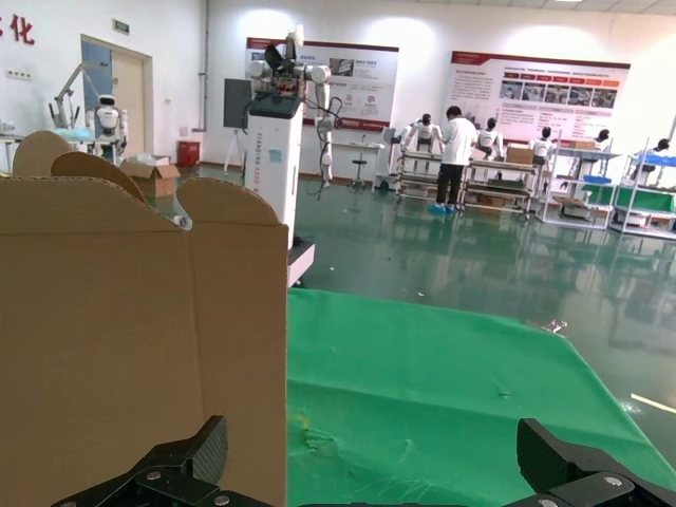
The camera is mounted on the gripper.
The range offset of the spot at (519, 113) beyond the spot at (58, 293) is 5.70 meters.
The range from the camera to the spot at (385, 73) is 6.08 meters.
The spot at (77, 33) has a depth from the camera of 5.01 meters.
